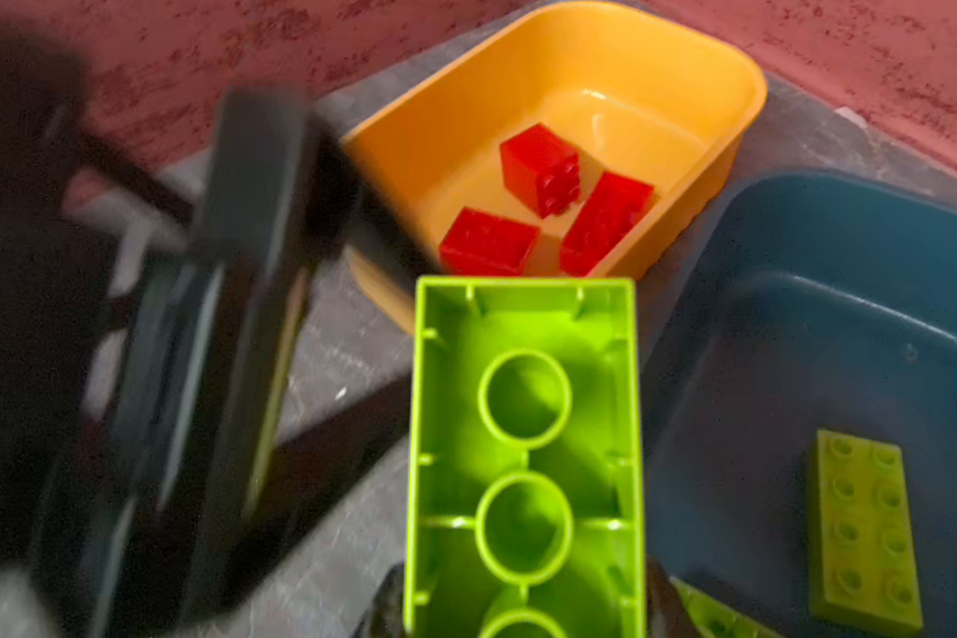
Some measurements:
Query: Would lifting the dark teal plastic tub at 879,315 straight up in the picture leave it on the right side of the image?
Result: yes
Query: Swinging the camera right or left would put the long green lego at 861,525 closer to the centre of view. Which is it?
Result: right
